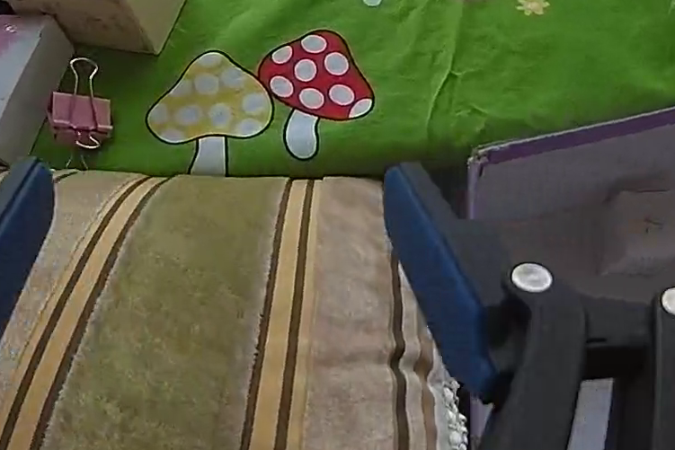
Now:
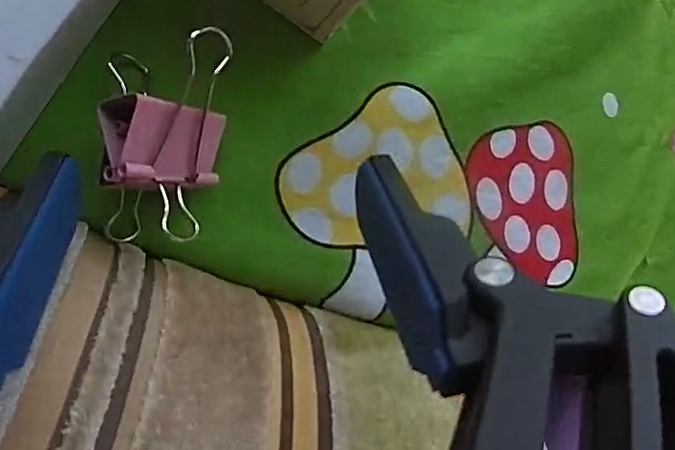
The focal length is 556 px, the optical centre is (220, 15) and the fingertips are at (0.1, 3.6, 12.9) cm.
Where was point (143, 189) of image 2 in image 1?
[71, 136]
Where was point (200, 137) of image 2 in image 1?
[94, 108]
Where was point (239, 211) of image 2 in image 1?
[130, 140]
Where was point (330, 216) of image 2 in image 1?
[179, 128]
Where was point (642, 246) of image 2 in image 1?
[443, 67]
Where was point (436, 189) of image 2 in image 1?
[240, 94]
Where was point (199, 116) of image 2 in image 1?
[89, 99]
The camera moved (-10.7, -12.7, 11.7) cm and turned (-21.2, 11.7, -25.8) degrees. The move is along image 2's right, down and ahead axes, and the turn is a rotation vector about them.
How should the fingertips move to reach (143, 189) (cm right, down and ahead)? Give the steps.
Same point in image 1: (71, 136)
Lens distortion: small
Corrected for the turn = (71, 136) rotated by (21.2, -11.7, 25.8) degrees = (-54, -177)
Shift in y = -177 - 189 = -366 px
Pixels from centre = -177 - 15 = -192 px
Depth = (focal length · move down - pixels from centre · move ahead) / shift = (556 · (-12.7) - (-192) · 11.7) / (-366) = (-7061.2 - (-2246.4)) / (-366) = -4814.8 / (-366) = 13.2 cm
Right of the camera ≈ -1.9 cm
Down from the camera ≈ 4.3 cm
Offset = (right, down, depth) - fingertips = (-1.9, 4.3, 13.2) - (0.1, 3.6, 12.9) = (-2.0, 0.7, 0.3) cm
Between the fingers? maybe
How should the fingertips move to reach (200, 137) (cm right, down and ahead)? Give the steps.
Same point in image 1: (94, 108)
Lens distortion: small
Corrected for the turn = (94, 108) rotated by (21.2, -11.7, 25.8) degrees = (-19, -194)
Shift in y = -194 - 137 = -331 px
Pixels from centre = -194 - 15 = -209 px
Depth = (focal length · move down - pixels from centre · move ahead) / shift = (556 · (-12.7) - (-209) · 11.7) / (-331) = (-7061.2 - (-2445.3)) / (-331) = -4615.9 / (-331) = 13.9 cm
Right of the camera = (x - centre x) · depth / focal length = (200 - 220) · 13.9 / 556 = -0.5 cm
Down from the camera = (y - centre y) · depth / focal length = (137 - 15) · 13.9 / 556 = 3.0 cm
Offset = (right, down, depth) - fingertips = (-0.5, 3.0, 13.9) - (0.1, 3.6, 12.9) = (-0.6, -0.6, 1.0) cm
Between the fingers? maybe
